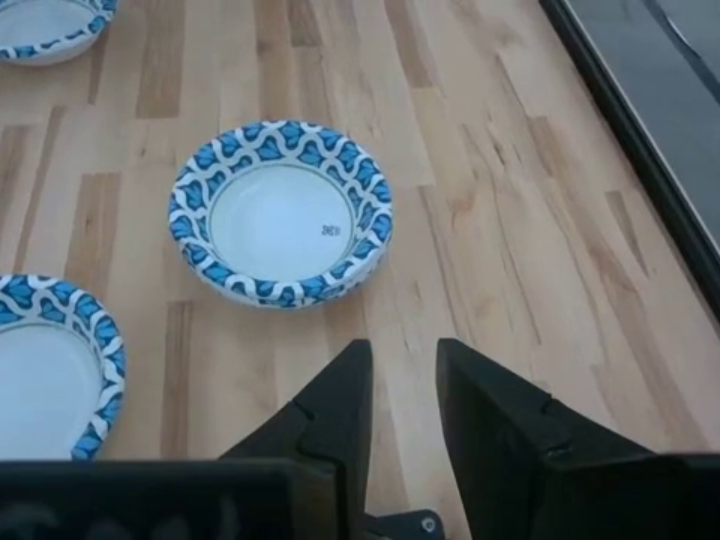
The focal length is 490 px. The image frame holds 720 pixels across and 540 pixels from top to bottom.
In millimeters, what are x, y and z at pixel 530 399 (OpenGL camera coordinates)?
(26, -20, -75)

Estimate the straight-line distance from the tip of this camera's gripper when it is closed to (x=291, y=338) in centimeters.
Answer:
30.5

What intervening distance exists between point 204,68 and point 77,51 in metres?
0.139

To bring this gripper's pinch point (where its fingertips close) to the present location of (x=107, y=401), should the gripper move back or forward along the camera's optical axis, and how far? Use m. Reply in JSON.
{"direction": "forward", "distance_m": 0.215}

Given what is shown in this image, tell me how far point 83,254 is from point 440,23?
521mm

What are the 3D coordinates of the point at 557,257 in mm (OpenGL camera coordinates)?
(189, 12, -467)

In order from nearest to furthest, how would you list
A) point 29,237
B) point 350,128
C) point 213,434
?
point 213,434 < point 29,237 < point 350,128

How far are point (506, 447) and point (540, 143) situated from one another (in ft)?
1.751

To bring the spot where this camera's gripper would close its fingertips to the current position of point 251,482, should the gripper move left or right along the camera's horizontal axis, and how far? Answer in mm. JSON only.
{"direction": "left", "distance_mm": 18}

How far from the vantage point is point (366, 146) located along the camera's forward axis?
1.713ft

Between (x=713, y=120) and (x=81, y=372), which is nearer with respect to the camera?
(x=81, y=372)

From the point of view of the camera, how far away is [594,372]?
0.409 metres

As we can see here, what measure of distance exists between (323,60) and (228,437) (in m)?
0.446

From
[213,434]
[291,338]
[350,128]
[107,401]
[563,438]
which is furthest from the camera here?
[350,128]

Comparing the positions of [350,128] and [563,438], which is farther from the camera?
[350,128]

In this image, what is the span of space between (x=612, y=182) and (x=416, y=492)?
38.6 centimetres

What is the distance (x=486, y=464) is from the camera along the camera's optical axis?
0.079 meters

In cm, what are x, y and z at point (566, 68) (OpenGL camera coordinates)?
(26.2, 25.7, -61.7)

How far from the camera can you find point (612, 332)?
1.412 feet

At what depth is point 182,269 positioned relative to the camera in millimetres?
429

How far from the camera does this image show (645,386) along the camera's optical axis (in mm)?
406

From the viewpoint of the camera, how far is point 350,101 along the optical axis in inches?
21.89

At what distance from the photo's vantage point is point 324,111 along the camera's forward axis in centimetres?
54.4

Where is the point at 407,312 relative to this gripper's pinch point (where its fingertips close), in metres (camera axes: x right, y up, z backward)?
(0.031, -0.018, -0.316)

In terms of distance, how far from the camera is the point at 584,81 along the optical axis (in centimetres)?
60.6

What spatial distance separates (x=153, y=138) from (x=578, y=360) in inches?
18.30

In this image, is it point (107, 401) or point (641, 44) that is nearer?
point (107, 401)
